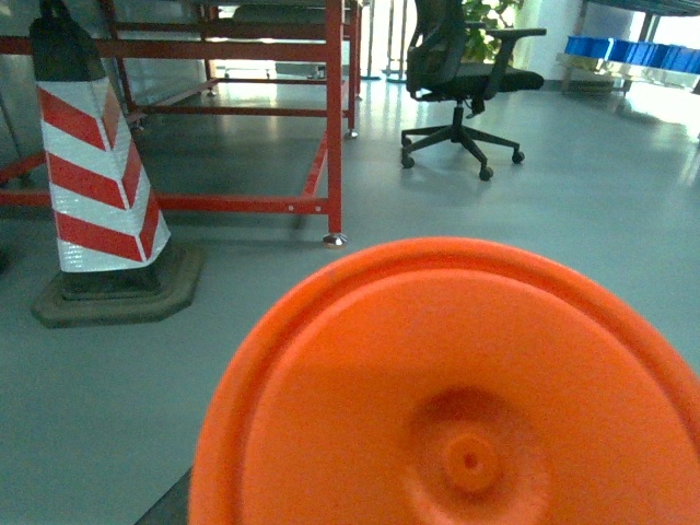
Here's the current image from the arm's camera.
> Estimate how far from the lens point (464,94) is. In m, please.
1.920m
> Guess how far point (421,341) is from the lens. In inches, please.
3.1in
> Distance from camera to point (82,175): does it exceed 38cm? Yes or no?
yes
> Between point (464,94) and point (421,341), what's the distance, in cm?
205.8cm
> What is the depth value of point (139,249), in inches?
41.1in
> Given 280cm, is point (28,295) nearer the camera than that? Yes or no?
yes
